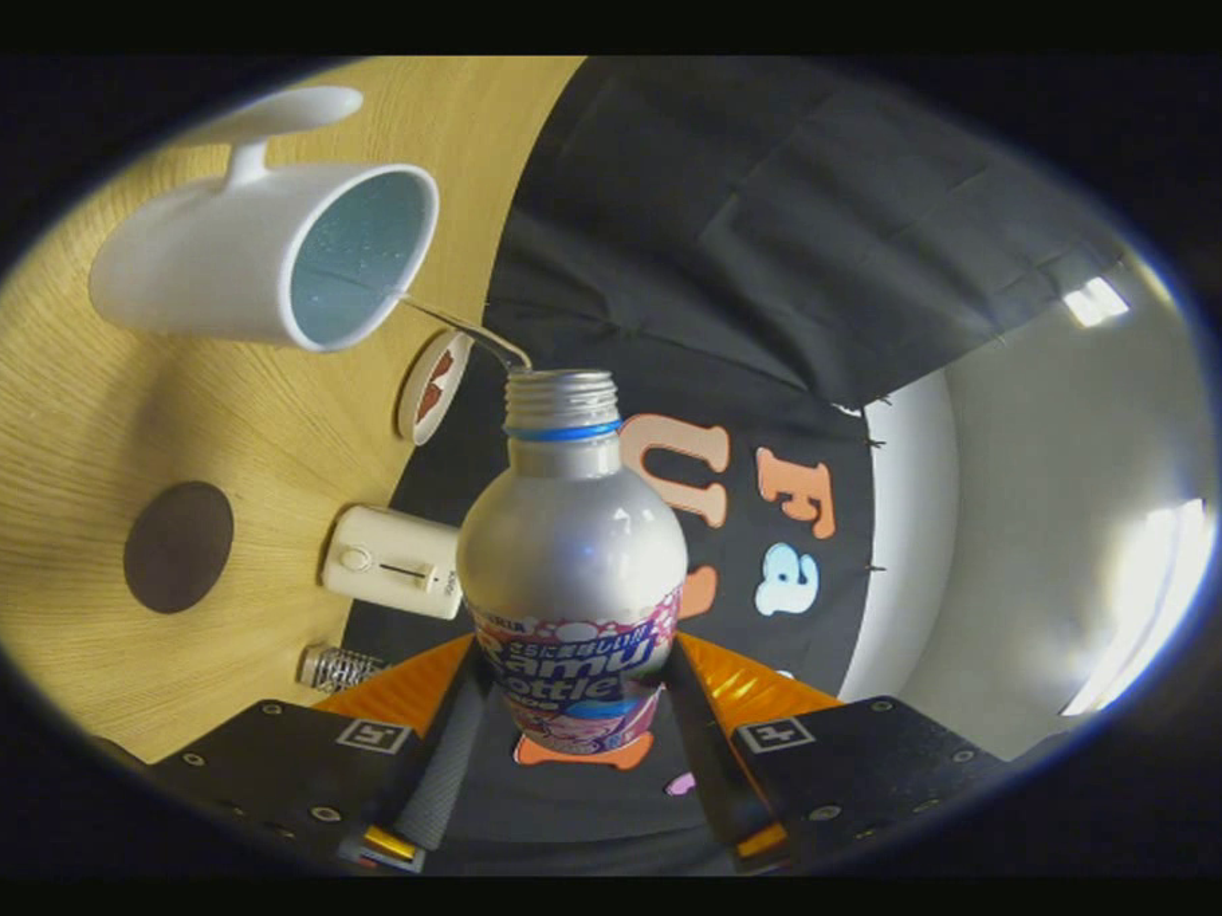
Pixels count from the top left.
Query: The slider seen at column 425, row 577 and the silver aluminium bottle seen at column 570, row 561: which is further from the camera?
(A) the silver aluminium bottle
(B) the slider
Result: B
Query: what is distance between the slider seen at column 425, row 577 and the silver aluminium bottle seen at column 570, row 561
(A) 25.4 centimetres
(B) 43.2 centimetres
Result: B
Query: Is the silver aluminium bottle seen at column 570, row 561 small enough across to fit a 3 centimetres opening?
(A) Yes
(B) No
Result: B
